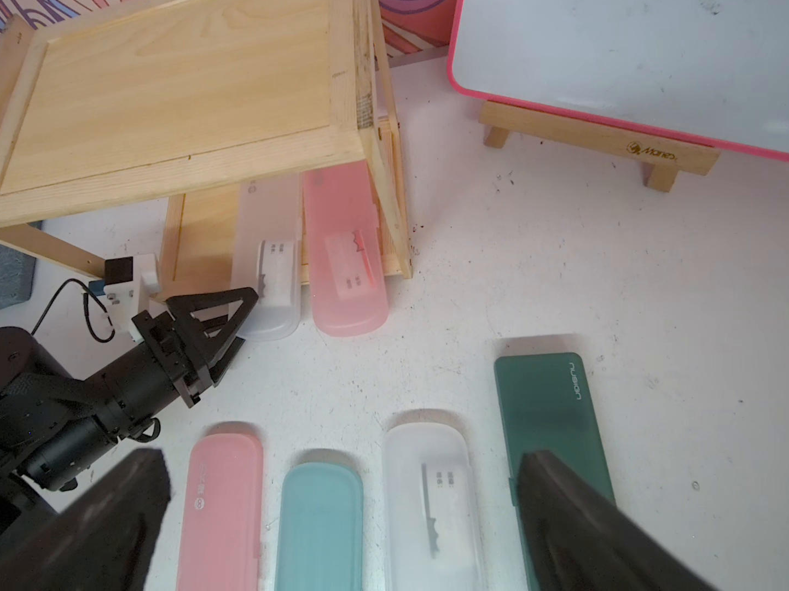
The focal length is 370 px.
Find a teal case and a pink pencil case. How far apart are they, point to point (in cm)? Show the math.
Teal case: at (319, 521), depth ≈ 32.9 cm
Pink pencil case: at (225, 473), depth ≈ 35.8 cm
Offset in the image plane ≈ 9.7 cm
Depth offset = 35.8 − 32.9 = 2.9 cm
Straight-line distance = √(offset in the image plane² + depth offset²) = √(9.7² + 2.9²) = 10.1 cm
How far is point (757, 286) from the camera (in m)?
0.315
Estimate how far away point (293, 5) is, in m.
0.255
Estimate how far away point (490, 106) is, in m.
0.368
